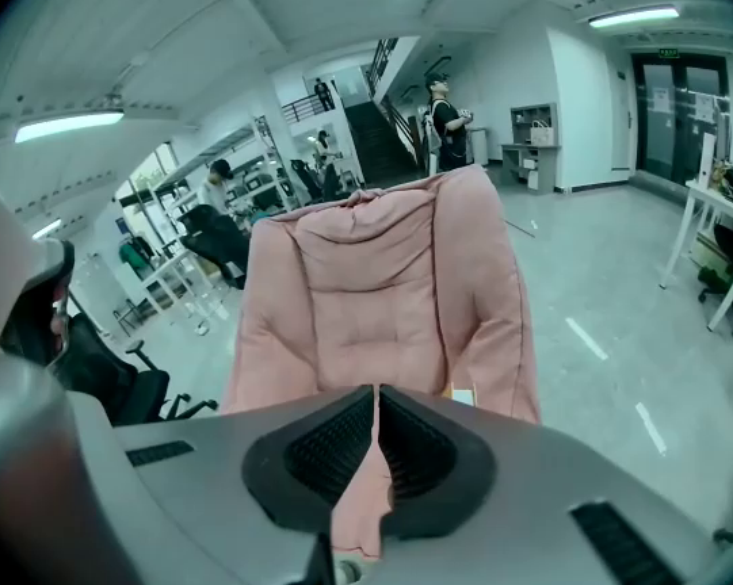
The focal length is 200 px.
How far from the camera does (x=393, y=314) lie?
1.631 feet

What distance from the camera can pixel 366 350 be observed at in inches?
20.92

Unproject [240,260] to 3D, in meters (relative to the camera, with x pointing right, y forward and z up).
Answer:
(-1.053, 1.560, 0.258)

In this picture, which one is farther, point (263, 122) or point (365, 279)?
point (263, 122)

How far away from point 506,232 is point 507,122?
3916 mm

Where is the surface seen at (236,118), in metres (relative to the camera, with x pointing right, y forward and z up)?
(-2.253, 2.497, 2.913)

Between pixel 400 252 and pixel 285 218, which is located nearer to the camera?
pixel 400 252

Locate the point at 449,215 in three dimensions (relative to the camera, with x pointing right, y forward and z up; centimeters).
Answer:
(16.9, 38.5, 15.8)

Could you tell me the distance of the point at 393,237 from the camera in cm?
45.8

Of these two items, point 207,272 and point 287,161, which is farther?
point 207,272

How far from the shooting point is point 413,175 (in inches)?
157.52

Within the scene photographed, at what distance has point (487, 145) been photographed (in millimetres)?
2971

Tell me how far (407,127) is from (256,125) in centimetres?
379.3

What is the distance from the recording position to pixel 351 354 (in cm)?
53.6

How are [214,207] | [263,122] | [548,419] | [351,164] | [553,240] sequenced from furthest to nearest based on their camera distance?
[351,164], [263,122], [553,240], [214,207], [548,419]

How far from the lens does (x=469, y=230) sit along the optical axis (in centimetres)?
34.6

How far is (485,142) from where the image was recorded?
2.918m

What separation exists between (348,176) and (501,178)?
10.382 ft

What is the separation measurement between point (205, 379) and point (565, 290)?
266.7 centimetres

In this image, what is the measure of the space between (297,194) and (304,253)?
8.613 feet

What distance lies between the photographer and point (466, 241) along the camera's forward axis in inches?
13.74

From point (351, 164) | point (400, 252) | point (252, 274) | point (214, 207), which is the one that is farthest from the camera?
point (351, 164)

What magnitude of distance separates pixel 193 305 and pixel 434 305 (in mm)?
3400
